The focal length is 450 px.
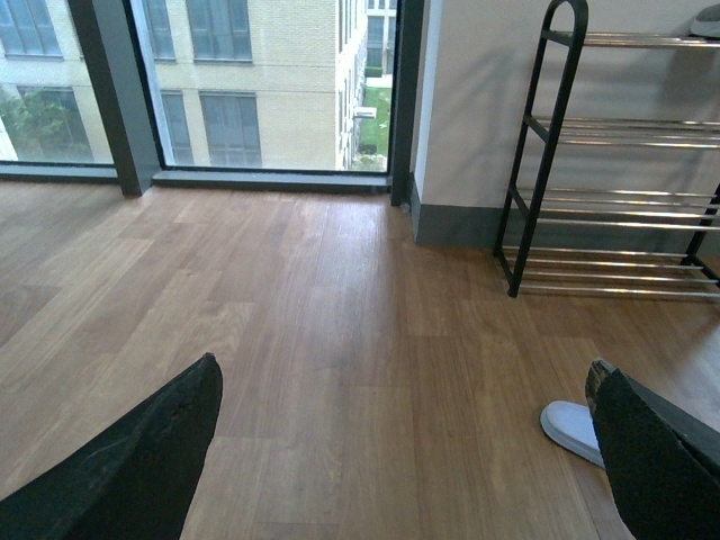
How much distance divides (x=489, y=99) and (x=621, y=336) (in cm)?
57.5

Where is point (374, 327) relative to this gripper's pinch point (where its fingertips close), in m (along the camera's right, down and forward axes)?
(0.021, 0.084, 0.814)

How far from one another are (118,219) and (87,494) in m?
1.475

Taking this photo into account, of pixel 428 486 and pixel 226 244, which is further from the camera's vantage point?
pixel 226 244

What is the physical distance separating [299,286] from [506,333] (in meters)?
0.464

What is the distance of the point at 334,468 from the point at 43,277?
2.898 ft

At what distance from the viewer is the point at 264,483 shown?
0.625 metres

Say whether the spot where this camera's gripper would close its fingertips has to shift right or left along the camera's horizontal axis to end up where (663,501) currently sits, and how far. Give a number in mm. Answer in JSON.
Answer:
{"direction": "right", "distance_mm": 44}

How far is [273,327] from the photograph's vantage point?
2.983ft

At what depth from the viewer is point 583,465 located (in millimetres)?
647

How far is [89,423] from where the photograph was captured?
0.703 metres

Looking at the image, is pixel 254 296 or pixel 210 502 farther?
pixel 254 296

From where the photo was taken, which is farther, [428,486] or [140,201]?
[140,201]

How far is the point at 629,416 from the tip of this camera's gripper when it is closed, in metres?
0.046

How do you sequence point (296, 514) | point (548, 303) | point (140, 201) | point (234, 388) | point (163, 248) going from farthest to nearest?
point (140, 201)
point (163, 248)
point (548, 303)
point (234, 388)
point (296, 514)

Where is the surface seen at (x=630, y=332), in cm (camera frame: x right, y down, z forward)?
(54.9, 11.5, 90.2)

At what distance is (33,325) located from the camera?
914mm

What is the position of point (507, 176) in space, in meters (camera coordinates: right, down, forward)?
(0.360, -0.242, 1.085)

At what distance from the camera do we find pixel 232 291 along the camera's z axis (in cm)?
102.0

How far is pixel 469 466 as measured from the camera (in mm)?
648

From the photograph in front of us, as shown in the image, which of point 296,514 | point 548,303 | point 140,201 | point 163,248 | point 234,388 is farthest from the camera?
point 140,201

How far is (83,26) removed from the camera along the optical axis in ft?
4.253

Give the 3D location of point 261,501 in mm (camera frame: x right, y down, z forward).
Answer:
(-132, 305, 603)

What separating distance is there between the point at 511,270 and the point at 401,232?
13.28 inches

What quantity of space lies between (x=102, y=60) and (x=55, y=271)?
2.241 feet

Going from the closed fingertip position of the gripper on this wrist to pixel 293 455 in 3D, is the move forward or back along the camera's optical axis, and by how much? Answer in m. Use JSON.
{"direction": "forward", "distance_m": 0.561}

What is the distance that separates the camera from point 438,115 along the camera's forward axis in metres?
1.028
